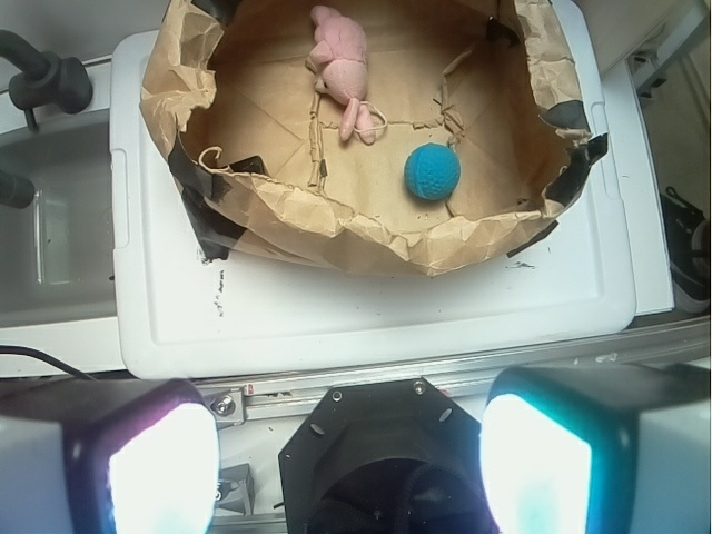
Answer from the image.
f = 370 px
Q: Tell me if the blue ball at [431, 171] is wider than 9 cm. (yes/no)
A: No.
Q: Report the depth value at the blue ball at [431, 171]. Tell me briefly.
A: The blue ball at [431, 171] lies at roughly 263 mm from the camera.
